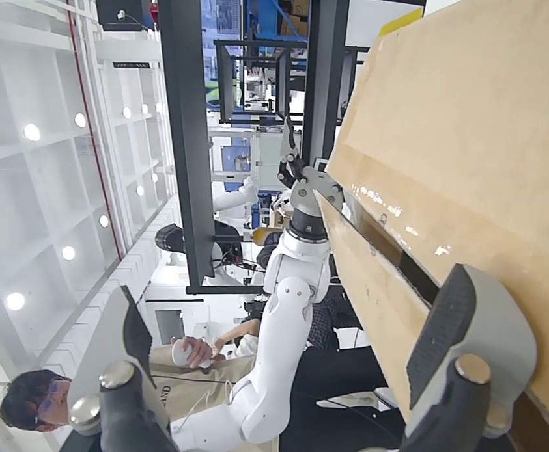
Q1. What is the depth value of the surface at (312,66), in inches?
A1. In this image, the depth of the surface at (312,66) is roughly 34.1 in.

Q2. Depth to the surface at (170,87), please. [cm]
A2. In camera coordinates, the surface at (170,87) has a depth of 68.1 cm.

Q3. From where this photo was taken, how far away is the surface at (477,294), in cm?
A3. Measured from the camera, the surface at (477,294) is 7.8 cm away.

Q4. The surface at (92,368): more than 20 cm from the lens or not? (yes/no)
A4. no

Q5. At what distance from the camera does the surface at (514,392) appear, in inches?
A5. Along the camera's viewing axis, the surface at (514,392) is 2.6 in out.

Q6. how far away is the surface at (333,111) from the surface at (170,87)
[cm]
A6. The surface at (170,87) and the surface at (333,111) are 34.1 cm apart.

